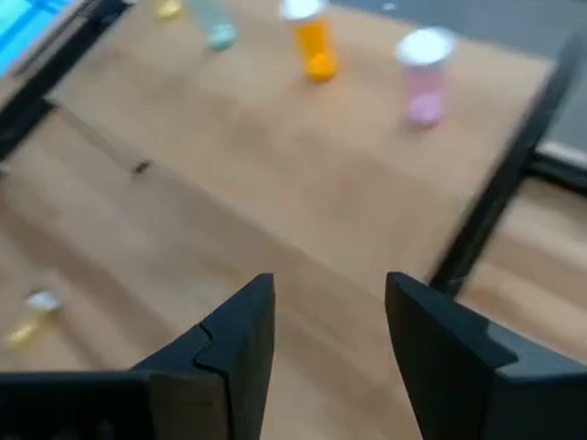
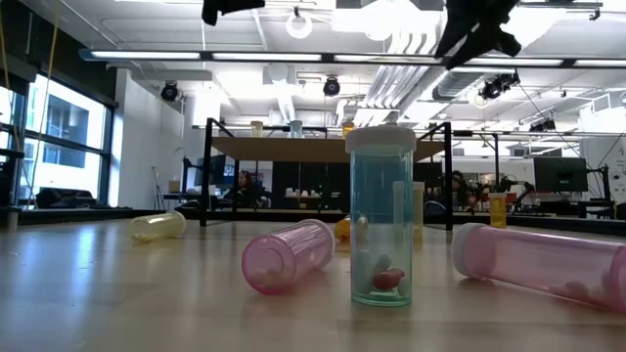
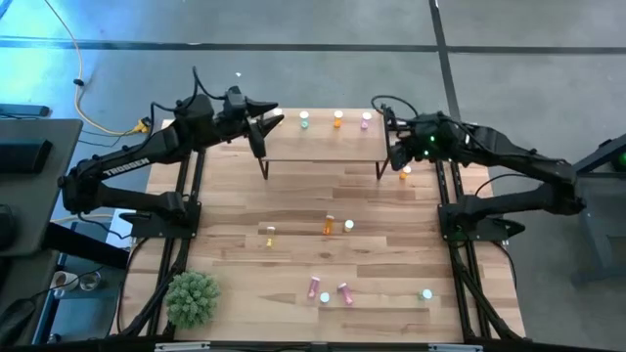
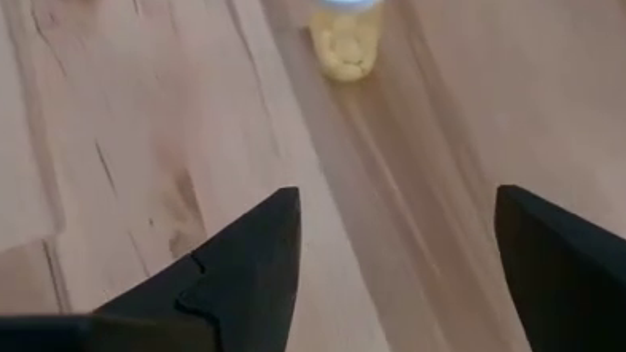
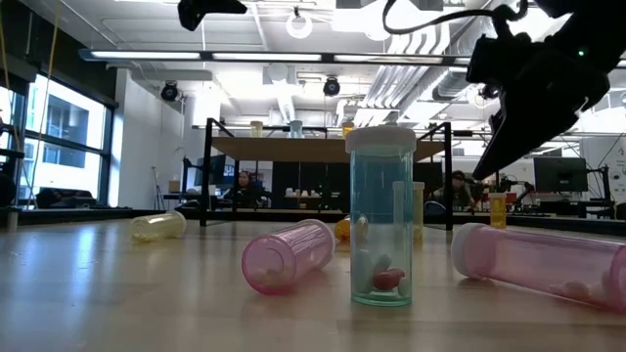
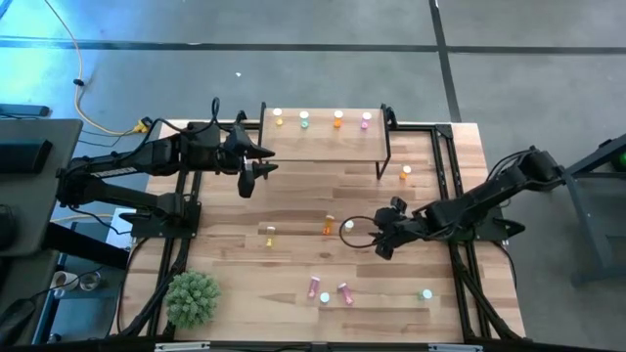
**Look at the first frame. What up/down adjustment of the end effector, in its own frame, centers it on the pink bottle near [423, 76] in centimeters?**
Up 5 centimetres.

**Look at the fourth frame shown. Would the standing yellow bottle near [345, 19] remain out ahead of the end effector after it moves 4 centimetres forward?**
Yep.

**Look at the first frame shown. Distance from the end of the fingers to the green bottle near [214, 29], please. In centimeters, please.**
About 32 centimetres.

